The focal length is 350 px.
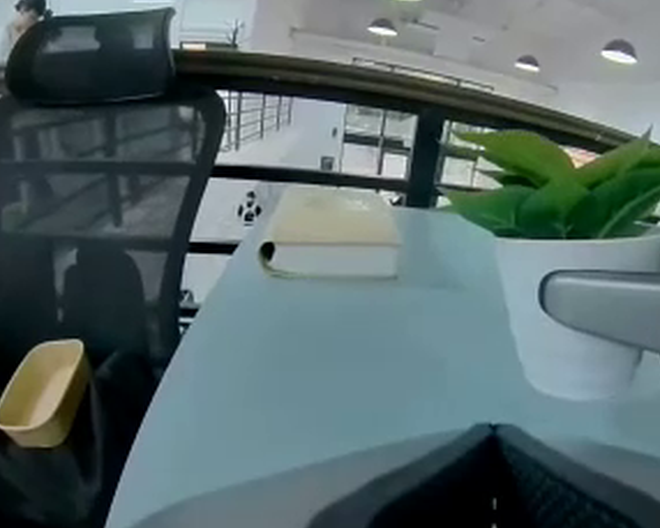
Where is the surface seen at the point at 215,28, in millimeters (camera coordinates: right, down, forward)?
(-1784, -3097, 4531)

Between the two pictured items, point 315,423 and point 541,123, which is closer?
point 315,423

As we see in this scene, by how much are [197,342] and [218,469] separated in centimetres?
12.6

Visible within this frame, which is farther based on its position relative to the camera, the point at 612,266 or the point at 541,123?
the point at 541,123

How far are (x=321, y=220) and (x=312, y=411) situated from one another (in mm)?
267

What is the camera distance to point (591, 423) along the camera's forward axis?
201mm

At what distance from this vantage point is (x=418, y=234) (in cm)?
56.2

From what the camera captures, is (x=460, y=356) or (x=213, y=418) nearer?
(x=213, y=418)

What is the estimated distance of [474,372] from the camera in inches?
10.59

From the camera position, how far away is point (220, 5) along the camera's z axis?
4.36 metres

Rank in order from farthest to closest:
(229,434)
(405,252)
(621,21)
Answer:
(621,21)
(405,252)
(229,434)

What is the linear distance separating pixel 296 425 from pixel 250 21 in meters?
5.48

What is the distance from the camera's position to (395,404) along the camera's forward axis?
24.7 cm

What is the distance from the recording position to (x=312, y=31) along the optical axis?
20.261ft

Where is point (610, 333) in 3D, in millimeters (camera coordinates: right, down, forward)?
(120, 34, 118)

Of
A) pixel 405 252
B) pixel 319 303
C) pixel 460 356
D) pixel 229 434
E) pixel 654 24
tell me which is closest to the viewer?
pixel 229 434

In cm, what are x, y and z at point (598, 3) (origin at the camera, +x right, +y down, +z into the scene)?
(360.5, -412.1, 338.0)

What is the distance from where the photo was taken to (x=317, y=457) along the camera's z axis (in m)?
0.21

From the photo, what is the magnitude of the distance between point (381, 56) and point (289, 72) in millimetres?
6791

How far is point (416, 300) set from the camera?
374 mm

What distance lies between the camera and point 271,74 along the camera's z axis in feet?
2.17

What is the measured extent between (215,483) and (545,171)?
266 mm

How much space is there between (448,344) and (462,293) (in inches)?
4.01
